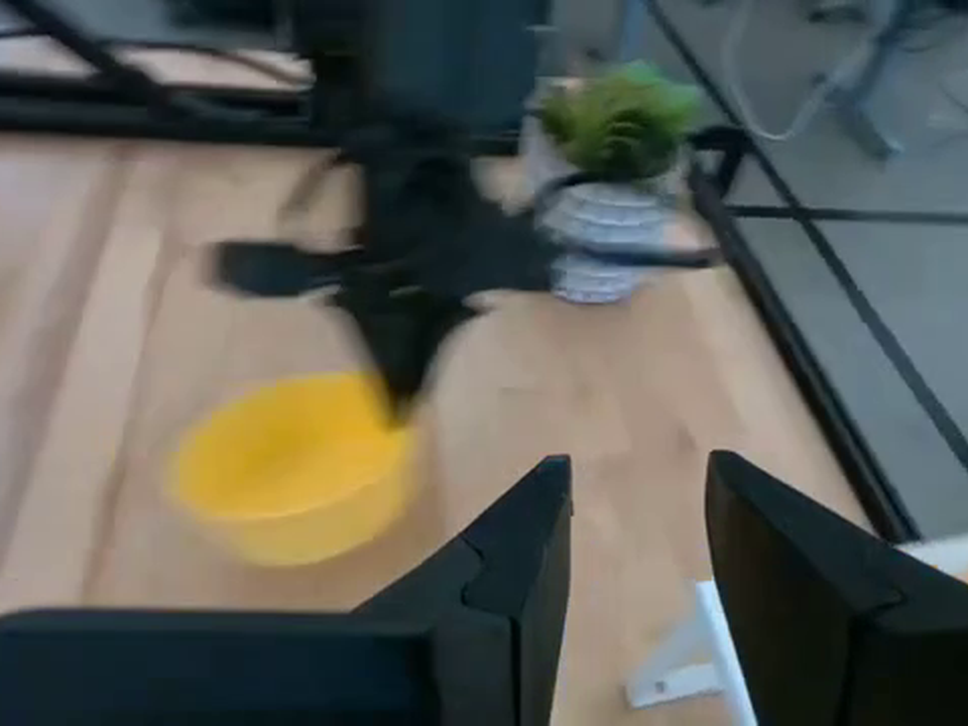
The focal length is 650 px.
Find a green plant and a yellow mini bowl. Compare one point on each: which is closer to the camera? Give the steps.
Green plant: at (618, 119), depth ≈ 46.9 cm
Yellow mini bowl: at (291, 466), depth ≈ 37.0 cm
Compare the depths: 37.0 < 46.9
Answer: yellow mini bowl
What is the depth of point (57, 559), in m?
0.349
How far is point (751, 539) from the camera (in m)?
0.084
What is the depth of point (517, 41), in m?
0.246
